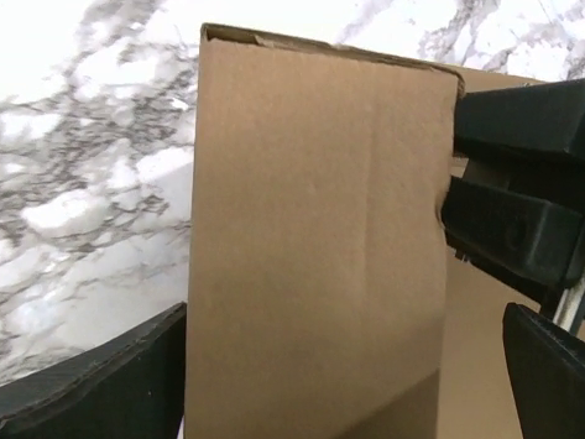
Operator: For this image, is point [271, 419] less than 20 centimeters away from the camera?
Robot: Yes
